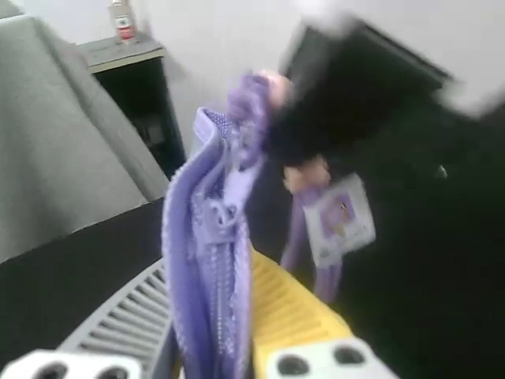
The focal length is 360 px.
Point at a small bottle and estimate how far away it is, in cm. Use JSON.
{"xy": [120, 24], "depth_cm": 155.4}
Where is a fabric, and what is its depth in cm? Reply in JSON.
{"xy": [55, 118], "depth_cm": 51.5}
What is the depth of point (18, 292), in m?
0.351
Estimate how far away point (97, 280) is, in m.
0.346
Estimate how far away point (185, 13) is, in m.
1.373
